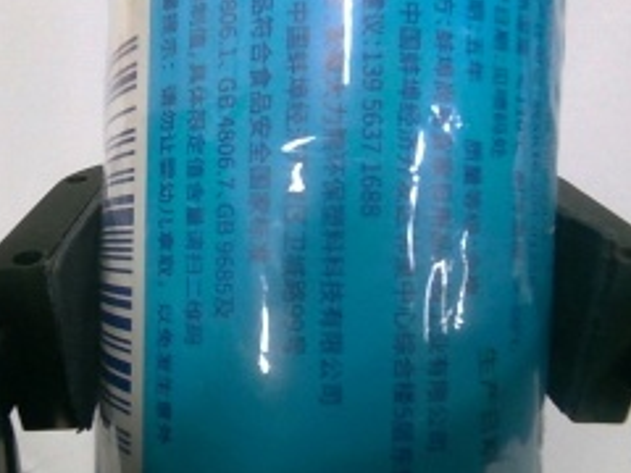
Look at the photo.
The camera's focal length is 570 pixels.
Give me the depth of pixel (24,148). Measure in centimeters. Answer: Approximately 22.1 centimetres.
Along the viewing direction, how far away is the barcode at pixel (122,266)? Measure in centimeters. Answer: Approximately 7.6 centimetres.
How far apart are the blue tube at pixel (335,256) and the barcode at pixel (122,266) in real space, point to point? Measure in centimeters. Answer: Approximately 3.0 centimetres.
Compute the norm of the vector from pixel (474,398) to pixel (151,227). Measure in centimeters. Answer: Approximately 4.6 centimetres.
